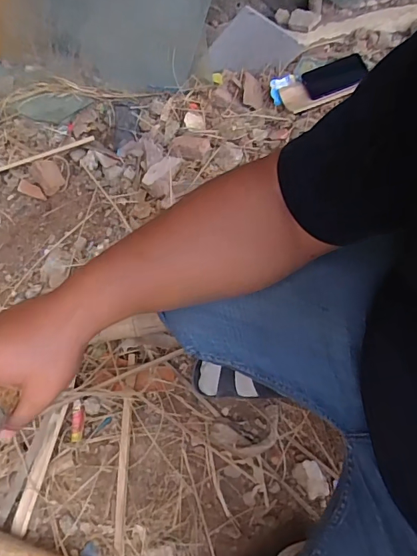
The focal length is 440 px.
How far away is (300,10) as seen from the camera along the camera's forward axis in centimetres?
105.1

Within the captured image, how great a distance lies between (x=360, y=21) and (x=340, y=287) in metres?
0.891

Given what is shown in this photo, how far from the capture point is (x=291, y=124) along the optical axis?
1.009m

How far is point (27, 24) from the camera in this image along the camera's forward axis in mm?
1031

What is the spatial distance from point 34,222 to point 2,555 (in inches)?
25.20

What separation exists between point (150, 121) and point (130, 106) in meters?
0.067

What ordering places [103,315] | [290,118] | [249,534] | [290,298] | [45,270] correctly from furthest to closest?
[290,118] > [45,270] > [249,534] > [290,298] > [103,315]

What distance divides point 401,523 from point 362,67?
952mm

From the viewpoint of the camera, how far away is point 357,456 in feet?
1.540

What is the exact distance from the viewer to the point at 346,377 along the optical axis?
1.483 ft

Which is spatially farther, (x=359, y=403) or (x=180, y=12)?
(x=180, y=12)

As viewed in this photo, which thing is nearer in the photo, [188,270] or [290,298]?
[188,270]

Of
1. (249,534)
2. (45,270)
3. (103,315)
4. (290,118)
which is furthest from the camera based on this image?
(290,118)

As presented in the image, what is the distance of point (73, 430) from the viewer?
79.5 centimetres

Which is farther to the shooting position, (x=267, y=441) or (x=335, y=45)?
(x=335, y=45)

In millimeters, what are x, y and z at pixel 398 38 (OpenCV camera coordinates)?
(445, -562, 1027)

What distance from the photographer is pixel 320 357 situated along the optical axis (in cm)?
45.7

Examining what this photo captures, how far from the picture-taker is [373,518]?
1.365 feet

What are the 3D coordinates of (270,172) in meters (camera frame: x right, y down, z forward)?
(0.056, -0.095, 0.396)

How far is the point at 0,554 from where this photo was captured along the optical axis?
0.681 m

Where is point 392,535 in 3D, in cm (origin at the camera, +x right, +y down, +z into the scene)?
(16.2, 22.7, 39.9)

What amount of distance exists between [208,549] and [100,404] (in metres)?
0.297

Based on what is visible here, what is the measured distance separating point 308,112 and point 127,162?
43.2cm
